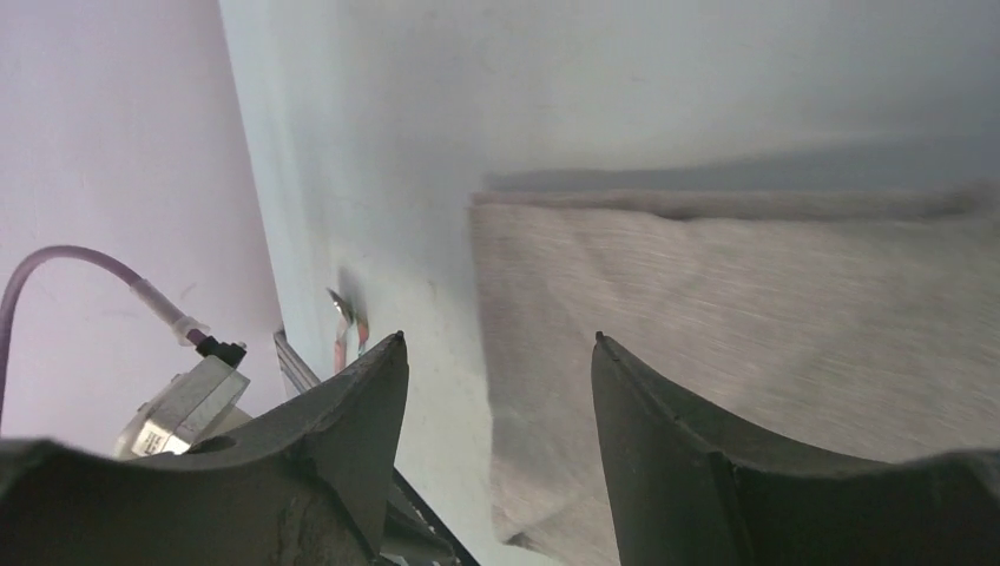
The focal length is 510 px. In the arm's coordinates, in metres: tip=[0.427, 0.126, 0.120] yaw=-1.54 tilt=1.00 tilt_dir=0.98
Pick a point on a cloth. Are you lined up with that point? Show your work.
Cloth: at (807, 301)
Spot straight below the gripper: (694, 268)
Gap right in the image ≈ 0.044 m
Gap up in the image ≈ 0.000 m
Image right, in the arm's axes = (cos(yaw), sin(yaw)) = (cos(-1.54), sin(-1.54)) = (0.031, -1.000)
Image up, in the arm's axes = (-sin(yaw), cos(yaw)) = (1.000, 0.031)
Move = gap right × image right + gap up × image up = 0.044 × (0.031, -1.000) + 0.000 × (1.000, 0.031) = (0.001, -0.044) m
Goal = tip + move = (0.427, 0.126) + (0.001, -0.044) = (0.428, 0.082) m
Length of the move = √(0.001² + (-0.044)²) = 0.044 m
Lined up (within 0.02 m)? 0.044 ≥ 0.02, so no
